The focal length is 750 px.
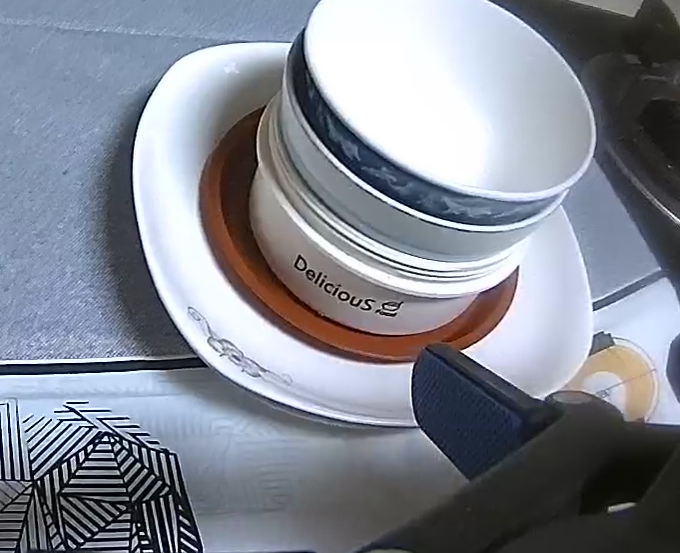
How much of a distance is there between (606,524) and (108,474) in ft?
0.707

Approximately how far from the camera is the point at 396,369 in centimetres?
30.1

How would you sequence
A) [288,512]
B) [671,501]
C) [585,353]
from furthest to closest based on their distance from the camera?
[585,353] → [288,512] → [671,501]

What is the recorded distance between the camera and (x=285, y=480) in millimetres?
278

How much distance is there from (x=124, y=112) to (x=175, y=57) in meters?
0.056

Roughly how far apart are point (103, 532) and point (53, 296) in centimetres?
10.2

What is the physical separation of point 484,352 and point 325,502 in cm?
9.4

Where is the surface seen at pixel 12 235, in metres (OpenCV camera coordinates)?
(-0.139, -0.016, 0.295)

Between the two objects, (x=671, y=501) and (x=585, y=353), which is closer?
(x=671, y=501)

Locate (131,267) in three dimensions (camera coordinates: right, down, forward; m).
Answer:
(-0.089, -0.003, 0.310)

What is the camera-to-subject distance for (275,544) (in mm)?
261

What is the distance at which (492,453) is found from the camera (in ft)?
0.398

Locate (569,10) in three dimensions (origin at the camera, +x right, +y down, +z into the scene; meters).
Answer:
(0.211, -0.222, 0.604)

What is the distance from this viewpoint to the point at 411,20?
292mm

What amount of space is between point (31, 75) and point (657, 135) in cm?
41.9

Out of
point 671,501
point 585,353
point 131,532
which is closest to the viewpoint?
point 671,501

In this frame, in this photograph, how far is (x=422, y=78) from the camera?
29.2 centimetres

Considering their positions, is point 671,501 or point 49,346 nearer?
point 671,501

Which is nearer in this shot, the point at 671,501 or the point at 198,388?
the point at 671,501

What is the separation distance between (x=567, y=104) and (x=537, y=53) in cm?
2.8

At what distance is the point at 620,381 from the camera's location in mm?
354

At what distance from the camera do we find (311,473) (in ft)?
0.928

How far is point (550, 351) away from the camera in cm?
32.0
